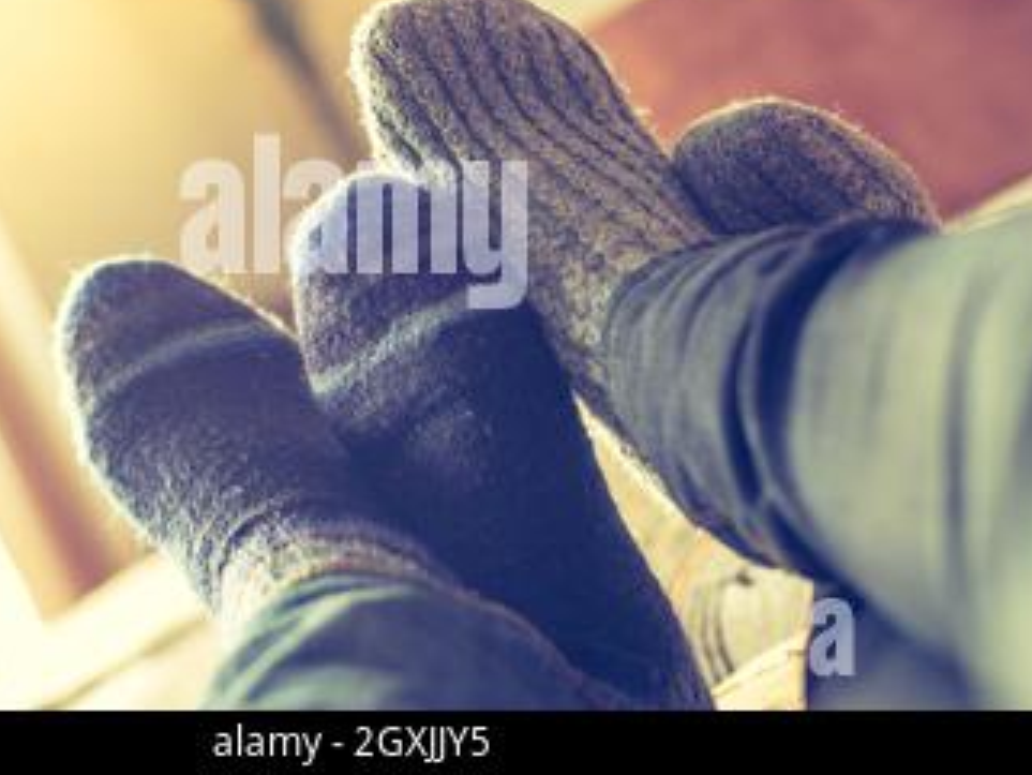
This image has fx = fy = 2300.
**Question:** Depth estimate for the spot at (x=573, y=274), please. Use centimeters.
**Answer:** 94.1 centimeters

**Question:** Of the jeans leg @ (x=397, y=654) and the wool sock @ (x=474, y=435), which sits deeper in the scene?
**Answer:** the wool sock

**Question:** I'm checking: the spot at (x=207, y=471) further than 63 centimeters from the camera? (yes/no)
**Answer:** yes

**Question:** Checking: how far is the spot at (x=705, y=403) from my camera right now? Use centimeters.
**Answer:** 73.9 centimeters

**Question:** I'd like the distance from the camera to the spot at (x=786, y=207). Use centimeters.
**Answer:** 97.5 centimeters

